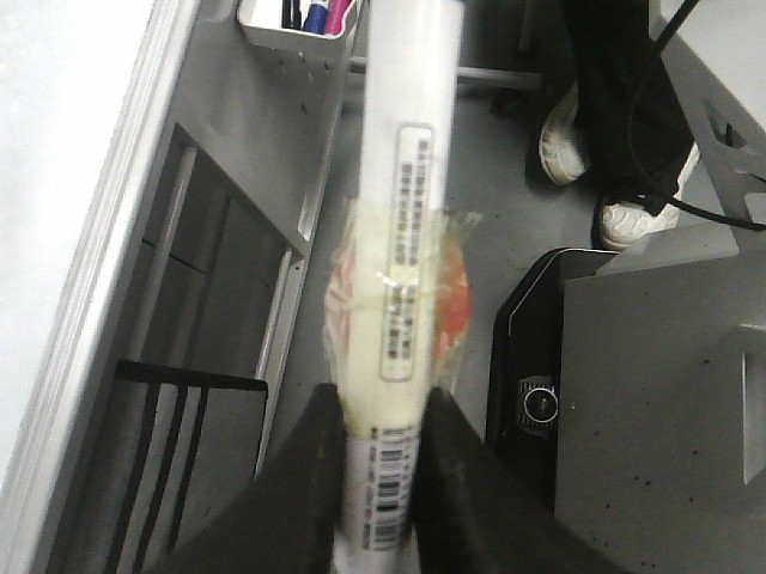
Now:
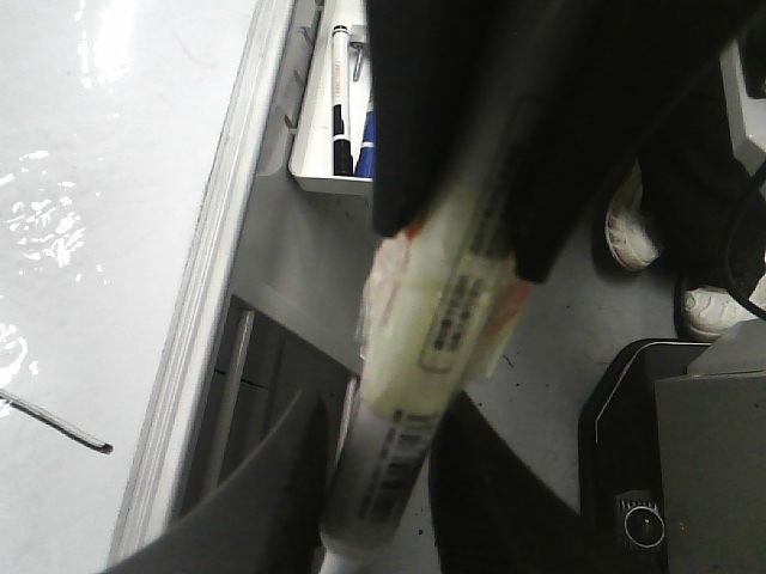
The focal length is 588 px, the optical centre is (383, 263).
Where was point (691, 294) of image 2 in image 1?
[609, 209]
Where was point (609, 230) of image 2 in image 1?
[543, 143]
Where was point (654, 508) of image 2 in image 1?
[551, 390]
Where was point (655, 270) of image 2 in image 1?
[580, 186]
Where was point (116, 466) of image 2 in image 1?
[66, 237]
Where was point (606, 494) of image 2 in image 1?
[511, 379]
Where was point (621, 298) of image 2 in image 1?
[547, 211]
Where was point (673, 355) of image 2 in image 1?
[585, 260]
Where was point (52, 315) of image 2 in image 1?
[4, 86]
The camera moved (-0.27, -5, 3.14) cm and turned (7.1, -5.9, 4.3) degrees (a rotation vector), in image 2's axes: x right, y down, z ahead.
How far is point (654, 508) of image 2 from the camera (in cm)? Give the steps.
In image 1: (551, 390)
Lens distortion: small
With the camera's turn undone = (551, 390) rotated by (-7.1, 5.9, -4.3) degrees = (639, 459)
Shift in y = 459 - 508 = -49 px
Pixels from centre = 459 - 263 = 196 px
Depth = (focal length × move down - pixels from centre × move ahead) / shift = (588 × (-5) - 196 × 3.14) / (-49) = (-2940 - 615.44) / (-49) = -3555.44 / (-49) = 72.6 cm
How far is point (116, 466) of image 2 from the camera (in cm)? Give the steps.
In image 1: (66, 237)
Lens distortion: small
With the camera's turn undone = (66, 237) rotated by (-7.1, 5.9, -4.3) degrees = (141, 330)
Shift in y = 330 - 466 = -136 px
Pixels from centre = 330 - 263 = 67 px
Depth = (focal length × move down - pixels from centre × move ahead) / shift = (588 × (-5) - 67 × 3.14) / (-136) = (-2940 - 210.38) / (-136) = -3150.38 / (-136) = 23.2 cm
